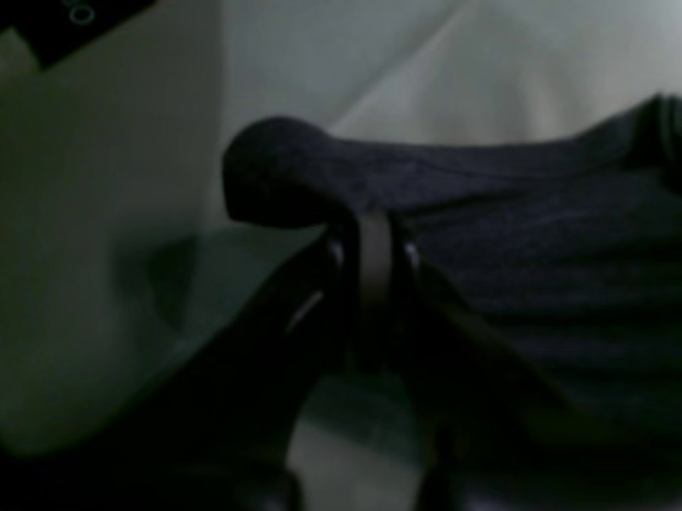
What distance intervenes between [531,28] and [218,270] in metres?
0.223

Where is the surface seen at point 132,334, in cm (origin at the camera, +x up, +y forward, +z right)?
(-3.1, 15.5, -8.2)

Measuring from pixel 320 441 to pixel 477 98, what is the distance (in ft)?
0.611

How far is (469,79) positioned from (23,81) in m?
0.213

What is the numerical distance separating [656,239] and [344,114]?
0.167 m

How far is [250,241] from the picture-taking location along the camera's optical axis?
170mm

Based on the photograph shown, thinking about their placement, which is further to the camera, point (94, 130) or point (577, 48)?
point (577, 48)

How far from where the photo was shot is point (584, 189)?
0.188 metres

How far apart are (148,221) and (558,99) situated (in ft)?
0.725

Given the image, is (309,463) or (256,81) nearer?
(309,463)

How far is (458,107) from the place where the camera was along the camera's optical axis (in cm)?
20.1

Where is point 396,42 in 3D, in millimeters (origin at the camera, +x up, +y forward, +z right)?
(115, 207, 30)

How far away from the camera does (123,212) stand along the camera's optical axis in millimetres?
167

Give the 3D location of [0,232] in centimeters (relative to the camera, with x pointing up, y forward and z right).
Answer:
(0.9, 15.8, -13.5)

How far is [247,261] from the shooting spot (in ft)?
0.551

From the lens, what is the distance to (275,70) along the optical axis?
193 mm

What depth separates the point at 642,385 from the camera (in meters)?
0.169

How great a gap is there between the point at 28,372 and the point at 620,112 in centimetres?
31.2

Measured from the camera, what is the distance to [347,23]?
20.6cm

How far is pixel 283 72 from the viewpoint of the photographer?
7.61 inches
